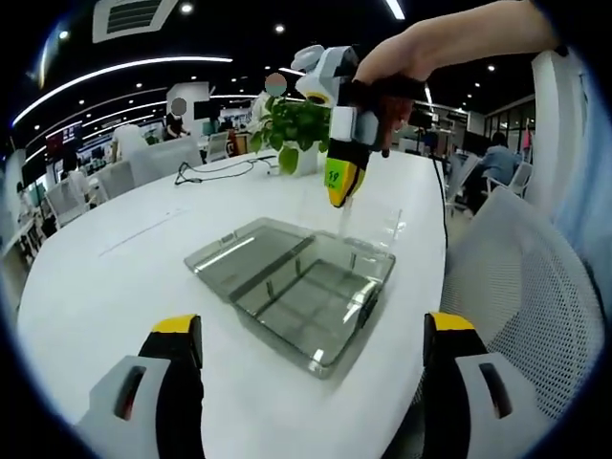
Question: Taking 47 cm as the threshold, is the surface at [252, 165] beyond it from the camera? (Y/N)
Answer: Y

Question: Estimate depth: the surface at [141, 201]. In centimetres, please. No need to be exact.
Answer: 54

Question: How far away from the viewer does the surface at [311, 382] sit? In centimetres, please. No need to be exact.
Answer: 14

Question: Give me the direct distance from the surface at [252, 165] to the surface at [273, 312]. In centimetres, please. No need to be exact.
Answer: 81

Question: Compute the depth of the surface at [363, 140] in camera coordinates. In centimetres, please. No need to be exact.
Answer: 17

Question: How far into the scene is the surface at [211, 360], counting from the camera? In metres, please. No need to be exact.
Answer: 0.15

